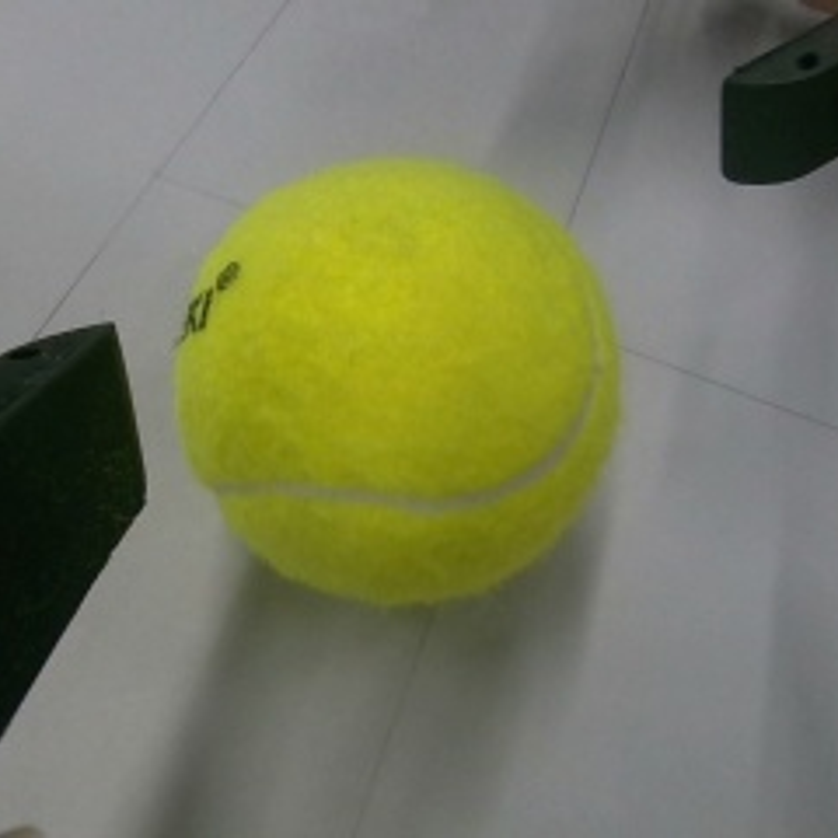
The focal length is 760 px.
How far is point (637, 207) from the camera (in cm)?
19.2
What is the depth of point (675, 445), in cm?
16.1
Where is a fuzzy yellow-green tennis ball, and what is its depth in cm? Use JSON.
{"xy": [399, 361], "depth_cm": 8.8}
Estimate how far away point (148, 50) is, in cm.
19.1
